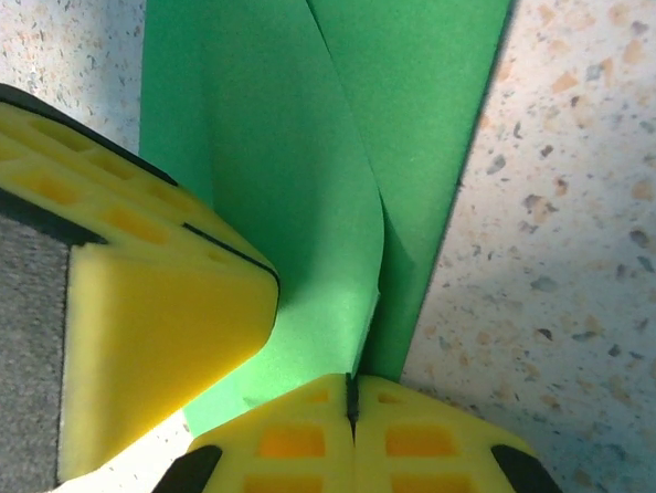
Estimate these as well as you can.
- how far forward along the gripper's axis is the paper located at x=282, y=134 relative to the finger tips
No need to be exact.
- About 2 cm.
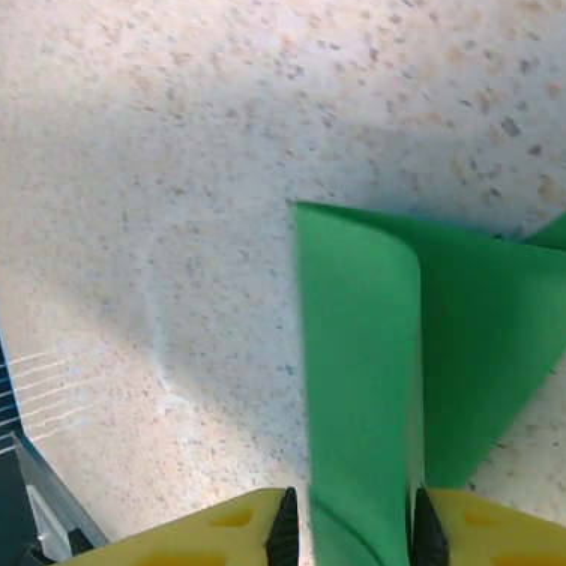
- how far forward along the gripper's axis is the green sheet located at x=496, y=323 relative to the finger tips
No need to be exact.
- About 5 cm.
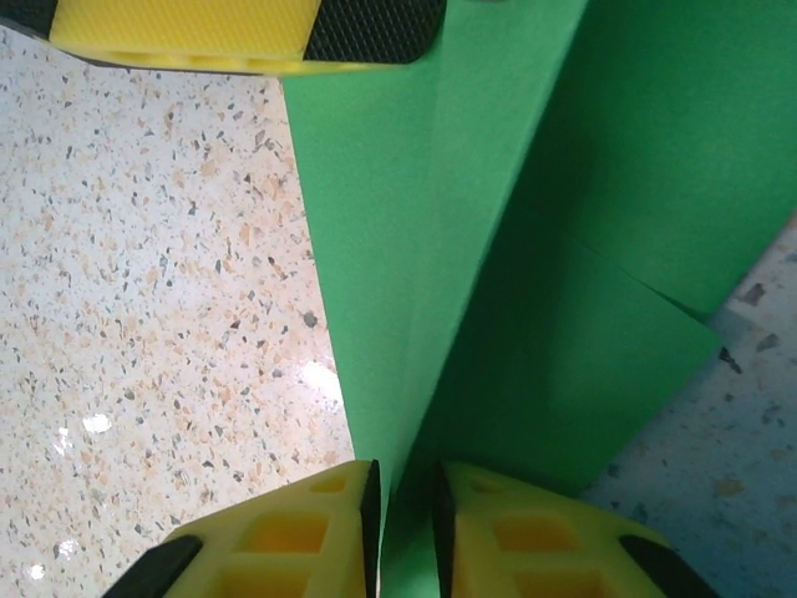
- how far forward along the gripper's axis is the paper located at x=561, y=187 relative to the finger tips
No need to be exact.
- About 1 cm.
